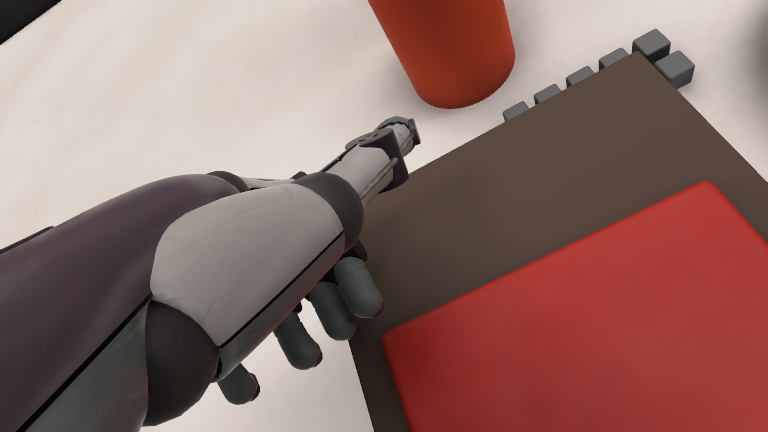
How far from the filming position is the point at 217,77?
1.988 feet

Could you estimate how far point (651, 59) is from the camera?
0.37m

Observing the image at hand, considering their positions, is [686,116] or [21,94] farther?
[21,94]

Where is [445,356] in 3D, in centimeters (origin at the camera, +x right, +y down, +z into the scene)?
(2.5, 5.7, 19.2)

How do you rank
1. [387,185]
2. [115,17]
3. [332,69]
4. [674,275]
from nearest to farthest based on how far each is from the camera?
[387,185]
[674,275]
[332,69]
[115,17]

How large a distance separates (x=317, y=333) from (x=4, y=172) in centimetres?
63.8

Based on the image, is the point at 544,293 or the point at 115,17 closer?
the point at 544,293

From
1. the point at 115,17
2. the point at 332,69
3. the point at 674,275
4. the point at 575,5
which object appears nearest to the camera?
the point at 674,275

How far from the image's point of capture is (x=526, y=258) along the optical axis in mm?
201

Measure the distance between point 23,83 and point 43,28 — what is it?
5.48 inches

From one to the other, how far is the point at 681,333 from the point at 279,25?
57.0cm

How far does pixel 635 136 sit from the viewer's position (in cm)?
20.4

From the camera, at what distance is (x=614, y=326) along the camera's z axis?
6.80 inches

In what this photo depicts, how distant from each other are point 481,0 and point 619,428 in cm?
29.8

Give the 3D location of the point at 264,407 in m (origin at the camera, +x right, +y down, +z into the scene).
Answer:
(-0.098, 0.157, 0.388)

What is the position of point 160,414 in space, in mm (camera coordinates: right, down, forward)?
(-36, 32, 76)

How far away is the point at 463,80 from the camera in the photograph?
403 mm

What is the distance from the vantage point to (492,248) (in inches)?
8.21

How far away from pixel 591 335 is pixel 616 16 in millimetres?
343

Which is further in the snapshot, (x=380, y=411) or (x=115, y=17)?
(x=115, y=17)

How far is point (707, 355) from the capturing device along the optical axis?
15.8 centimetres

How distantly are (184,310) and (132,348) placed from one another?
11 millimetres

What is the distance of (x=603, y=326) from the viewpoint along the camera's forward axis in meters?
0.17
